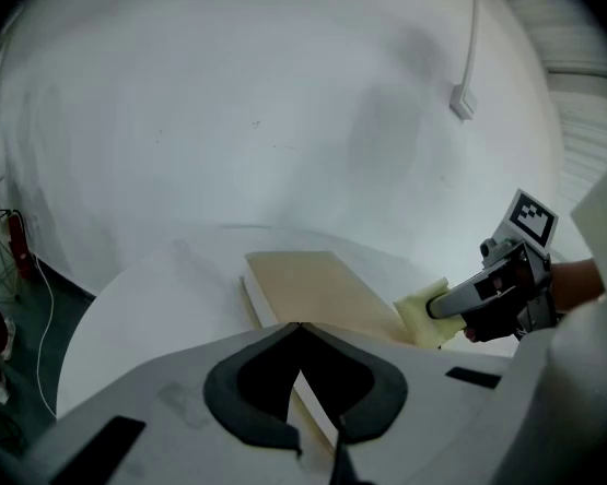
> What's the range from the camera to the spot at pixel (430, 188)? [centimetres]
44.8
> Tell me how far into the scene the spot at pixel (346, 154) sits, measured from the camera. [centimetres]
38.0
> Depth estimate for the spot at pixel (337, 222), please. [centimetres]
46.5
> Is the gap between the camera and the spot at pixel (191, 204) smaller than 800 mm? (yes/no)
yes
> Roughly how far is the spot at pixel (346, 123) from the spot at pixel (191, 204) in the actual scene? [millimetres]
446
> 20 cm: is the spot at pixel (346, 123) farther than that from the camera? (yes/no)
yes
